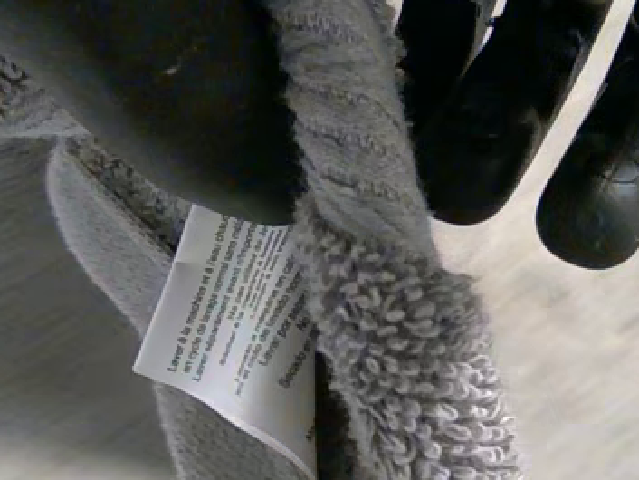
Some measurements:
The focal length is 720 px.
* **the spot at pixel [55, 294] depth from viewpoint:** 24.7 inches
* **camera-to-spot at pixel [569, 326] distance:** 22.0 inches
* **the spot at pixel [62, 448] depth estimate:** 23.5 inches
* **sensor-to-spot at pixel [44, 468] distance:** 23.4 inches
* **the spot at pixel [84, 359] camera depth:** 24.1 inches
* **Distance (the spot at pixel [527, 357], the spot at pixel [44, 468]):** 16.0 inches
